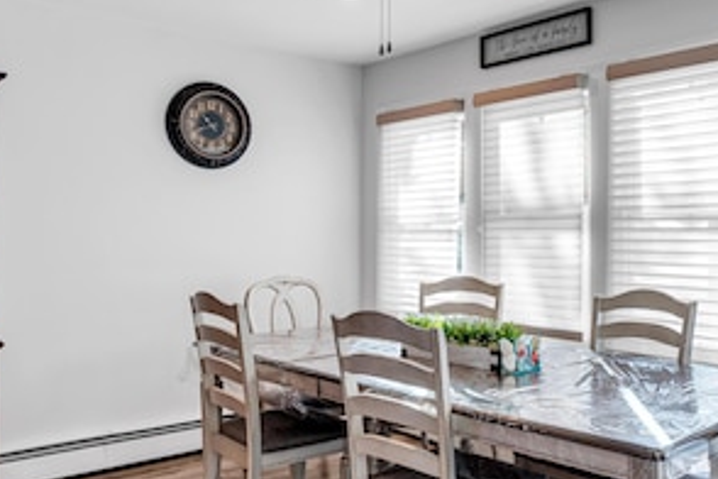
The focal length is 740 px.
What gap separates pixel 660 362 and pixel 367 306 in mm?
2742

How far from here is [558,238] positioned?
12.4ft

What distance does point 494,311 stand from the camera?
3519 millimetres

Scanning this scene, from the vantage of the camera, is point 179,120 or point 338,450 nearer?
point 338,450

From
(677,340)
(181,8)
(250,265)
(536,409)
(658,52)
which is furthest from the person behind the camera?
(250,265)

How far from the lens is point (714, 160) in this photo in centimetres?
302

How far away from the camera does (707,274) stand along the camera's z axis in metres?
3.05

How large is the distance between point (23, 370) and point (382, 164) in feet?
7.82

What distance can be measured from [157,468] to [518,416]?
2892 millimetres

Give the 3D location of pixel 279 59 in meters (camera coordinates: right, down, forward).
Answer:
(-0.47, -1.14, 4.85)

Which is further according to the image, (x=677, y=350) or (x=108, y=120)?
(x=108, y=120)

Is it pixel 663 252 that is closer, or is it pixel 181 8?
pixel 663 252

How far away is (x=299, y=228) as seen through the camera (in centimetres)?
496

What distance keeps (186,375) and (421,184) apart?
71.1 inches

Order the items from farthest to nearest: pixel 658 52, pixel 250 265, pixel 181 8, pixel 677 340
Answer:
pixel 250 265 → pixel 181 8 → pixel 658 52 → pixel 677 340

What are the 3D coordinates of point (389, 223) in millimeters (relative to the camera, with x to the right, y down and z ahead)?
(229, -105, 4974)

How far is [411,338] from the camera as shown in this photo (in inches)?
83.0

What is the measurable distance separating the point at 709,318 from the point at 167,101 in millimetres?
3161

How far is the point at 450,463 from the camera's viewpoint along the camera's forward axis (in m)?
2.12

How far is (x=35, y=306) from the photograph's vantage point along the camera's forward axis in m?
4.08

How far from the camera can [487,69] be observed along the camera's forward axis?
13.8 feet

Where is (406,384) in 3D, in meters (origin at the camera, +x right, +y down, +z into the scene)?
(0.15, 0.44, 2.25)

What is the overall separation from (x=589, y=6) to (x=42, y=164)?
2.89 meters
